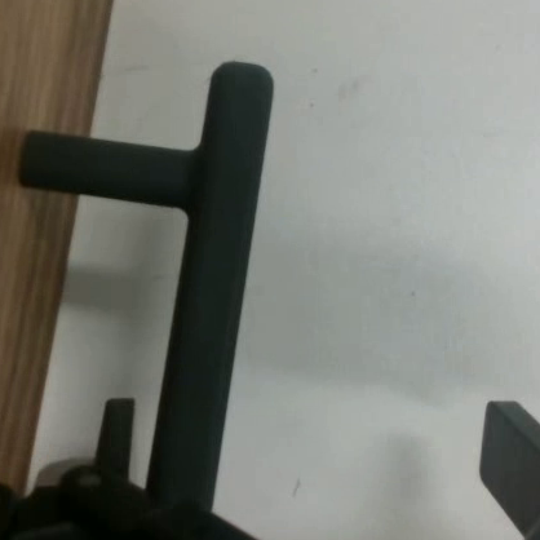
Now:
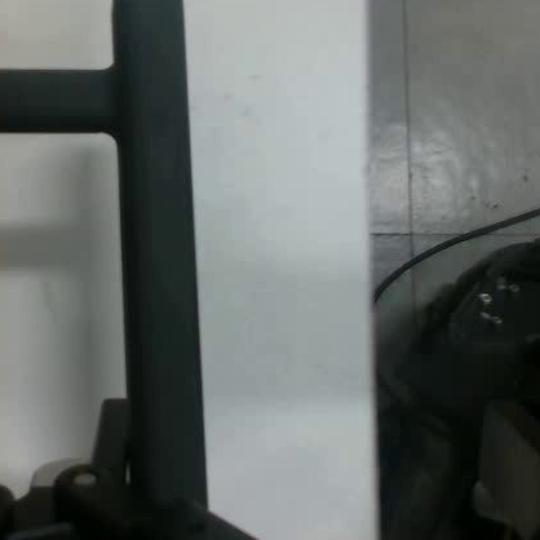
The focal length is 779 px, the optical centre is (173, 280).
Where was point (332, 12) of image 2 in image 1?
out of view
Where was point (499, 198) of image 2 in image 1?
out of view
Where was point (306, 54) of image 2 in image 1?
out of view
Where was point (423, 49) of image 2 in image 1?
out of view
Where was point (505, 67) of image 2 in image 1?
out of view
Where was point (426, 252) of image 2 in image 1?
out of view
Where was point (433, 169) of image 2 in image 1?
out of view
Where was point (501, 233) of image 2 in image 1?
out of view
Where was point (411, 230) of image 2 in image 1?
out of view
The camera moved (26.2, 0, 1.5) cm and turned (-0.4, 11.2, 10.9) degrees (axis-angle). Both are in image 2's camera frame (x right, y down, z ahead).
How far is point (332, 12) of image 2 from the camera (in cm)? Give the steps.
Same point in image 1: out of view, so can't triangulate
Depth by eye ≈ 23.6 cm
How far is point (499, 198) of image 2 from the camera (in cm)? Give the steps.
Same point in image 1: out of view, so can't triangulate
Depth by eye ≈ 85.2 cm
